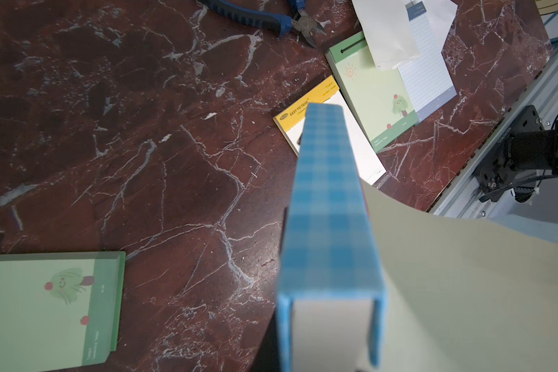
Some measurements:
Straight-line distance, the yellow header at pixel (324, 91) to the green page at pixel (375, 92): 8 cm.
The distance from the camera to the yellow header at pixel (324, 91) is 31 cm.
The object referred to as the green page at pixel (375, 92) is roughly 14 cm long.
